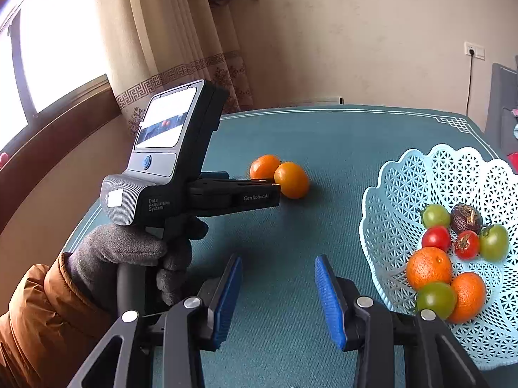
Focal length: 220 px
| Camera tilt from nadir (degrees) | 51 |
